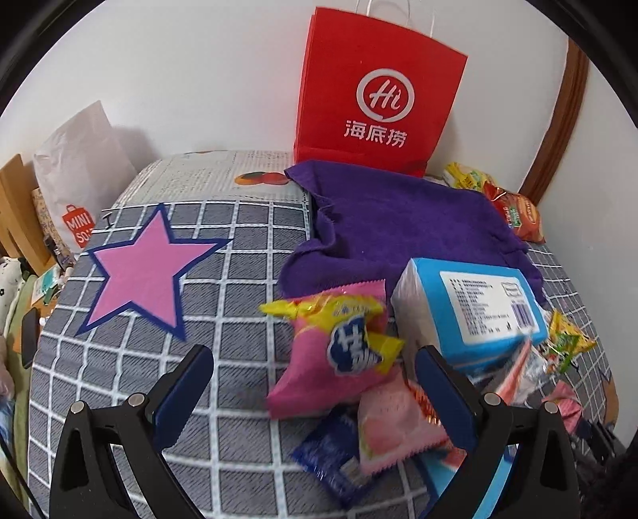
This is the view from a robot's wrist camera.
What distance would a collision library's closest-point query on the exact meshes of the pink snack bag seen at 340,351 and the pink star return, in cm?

~7 centimeters

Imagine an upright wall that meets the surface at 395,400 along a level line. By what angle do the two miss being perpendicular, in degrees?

~15 degrees

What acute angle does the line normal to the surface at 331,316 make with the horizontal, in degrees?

~67 degrees

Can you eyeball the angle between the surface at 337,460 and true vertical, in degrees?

~80 degrees

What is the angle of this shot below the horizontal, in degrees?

~45 degrees

